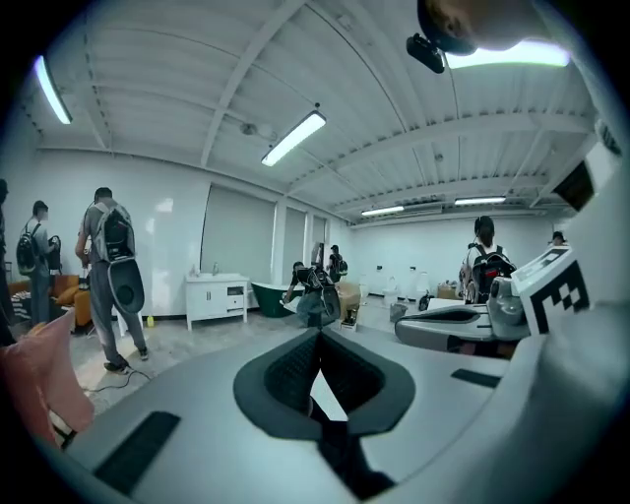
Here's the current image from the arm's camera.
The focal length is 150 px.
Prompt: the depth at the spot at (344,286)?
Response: Looks like 3.2 m.

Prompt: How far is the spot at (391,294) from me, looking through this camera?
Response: Somewhere near 3.9 m.

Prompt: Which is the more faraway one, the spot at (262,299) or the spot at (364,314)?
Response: The spot at (364,314) is the more distant one.

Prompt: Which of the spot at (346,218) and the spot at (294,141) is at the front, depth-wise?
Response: The spot at (294,141).

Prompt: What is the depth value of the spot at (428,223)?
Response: Estimated at 3.6 m.

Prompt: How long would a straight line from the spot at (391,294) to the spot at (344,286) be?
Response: Around 1.7 m.

